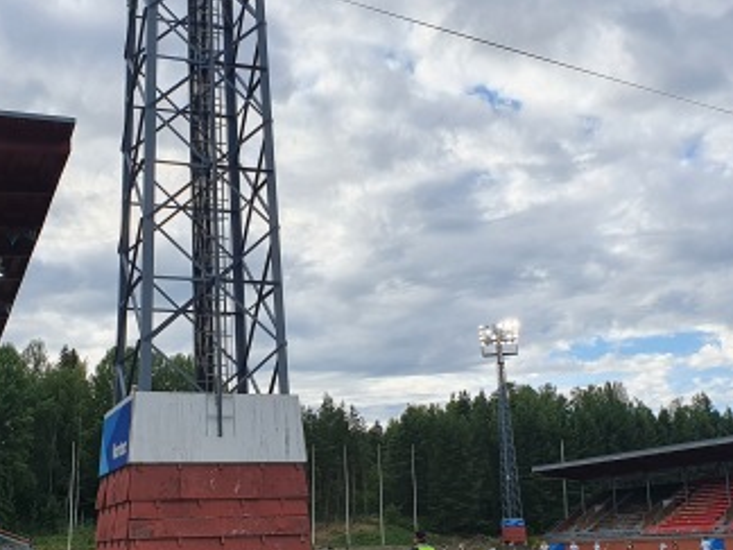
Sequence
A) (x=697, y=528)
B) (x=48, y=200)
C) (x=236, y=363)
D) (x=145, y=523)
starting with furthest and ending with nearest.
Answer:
1. (x=697, y=528)
2. (x=48, y=200)
3. (x=236, y=363)
4. (x=145, y=523)

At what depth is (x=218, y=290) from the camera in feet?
53.2

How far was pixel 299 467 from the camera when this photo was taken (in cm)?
1431

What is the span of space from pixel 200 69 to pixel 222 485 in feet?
24.7

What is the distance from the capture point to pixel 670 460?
76.7 meters

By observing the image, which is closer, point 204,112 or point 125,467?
point 125,467

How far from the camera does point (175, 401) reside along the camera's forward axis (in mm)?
13757

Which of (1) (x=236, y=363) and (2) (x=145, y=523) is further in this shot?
(1) (x=236, y=363)

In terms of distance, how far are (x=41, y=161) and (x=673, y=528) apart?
202ft

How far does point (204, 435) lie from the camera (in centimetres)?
1378

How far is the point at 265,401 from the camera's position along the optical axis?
47.3 ft

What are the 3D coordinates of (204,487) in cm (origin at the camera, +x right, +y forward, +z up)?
(-222, 1352, -292)

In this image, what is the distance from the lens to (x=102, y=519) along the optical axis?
14937mm

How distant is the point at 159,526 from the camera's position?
13.1 m

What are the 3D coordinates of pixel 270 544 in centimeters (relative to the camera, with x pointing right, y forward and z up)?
(-134, 1368, -374)

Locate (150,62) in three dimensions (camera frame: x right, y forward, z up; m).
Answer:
(-3.39, 15.71, 3.32)

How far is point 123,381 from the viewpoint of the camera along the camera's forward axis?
1622cm

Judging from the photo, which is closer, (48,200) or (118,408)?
(118,408)

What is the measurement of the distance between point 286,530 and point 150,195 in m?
5.35

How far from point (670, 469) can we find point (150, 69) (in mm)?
72686

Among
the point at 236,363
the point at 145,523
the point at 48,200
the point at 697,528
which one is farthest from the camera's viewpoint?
the point at 697,528

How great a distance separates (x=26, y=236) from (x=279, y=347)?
45.0 feet

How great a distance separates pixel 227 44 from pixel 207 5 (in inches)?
29.9
